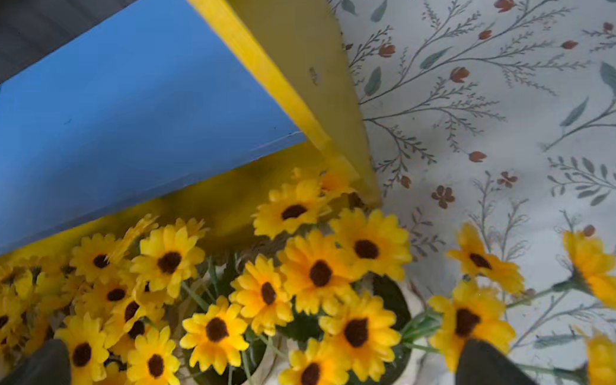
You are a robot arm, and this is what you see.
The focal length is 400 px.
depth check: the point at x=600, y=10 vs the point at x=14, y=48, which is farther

the point at x=14, y=48

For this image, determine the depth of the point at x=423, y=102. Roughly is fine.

around 36 cm

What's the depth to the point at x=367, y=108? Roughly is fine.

around 38 cm

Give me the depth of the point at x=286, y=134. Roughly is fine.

around 23 cm

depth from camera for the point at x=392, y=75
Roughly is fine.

around 38 cm

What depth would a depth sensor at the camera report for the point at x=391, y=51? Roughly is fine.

around 39 cm

